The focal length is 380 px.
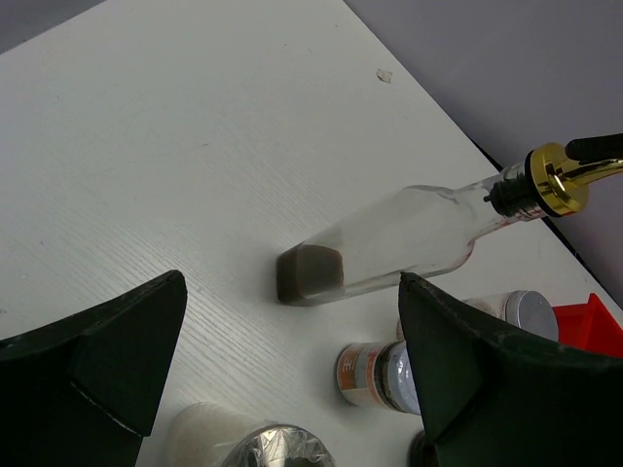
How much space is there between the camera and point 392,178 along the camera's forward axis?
1.650 feet

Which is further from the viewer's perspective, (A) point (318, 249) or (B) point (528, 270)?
(B) point (528, 270)

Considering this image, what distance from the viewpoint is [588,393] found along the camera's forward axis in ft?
0.162

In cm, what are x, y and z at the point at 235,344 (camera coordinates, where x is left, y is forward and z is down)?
(6.3, 34.6, 9.8)

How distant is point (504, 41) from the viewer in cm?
51.6

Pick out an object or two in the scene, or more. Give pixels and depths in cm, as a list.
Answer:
- silver-lidded small jar (376, 374): 32.9 cm

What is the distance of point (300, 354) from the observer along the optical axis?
373mm

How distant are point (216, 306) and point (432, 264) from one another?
19.9 cm

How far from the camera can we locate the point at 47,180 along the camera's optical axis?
31.0 centimetres

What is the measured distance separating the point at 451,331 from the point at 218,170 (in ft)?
1.080

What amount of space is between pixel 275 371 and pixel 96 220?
0.680ft

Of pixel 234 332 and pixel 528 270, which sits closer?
pixel 234 332

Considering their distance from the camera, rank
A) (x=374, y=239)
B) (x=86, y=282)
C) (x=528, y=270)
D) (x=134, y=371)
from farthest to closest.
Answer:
1. (x=528, y=270)
2. (x=86, y=282)
3. (x=374, y=239)
4. (x=134, y=371)

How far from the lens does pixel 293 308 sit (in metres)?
0.383

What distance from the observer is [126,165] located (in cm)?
34.4

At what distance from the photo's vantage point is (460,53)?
1.819 ft

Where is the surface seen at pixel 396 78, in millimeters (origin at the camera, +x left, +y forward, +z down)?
(-137, 565, -236)

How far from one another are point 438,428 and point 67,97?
0.382m
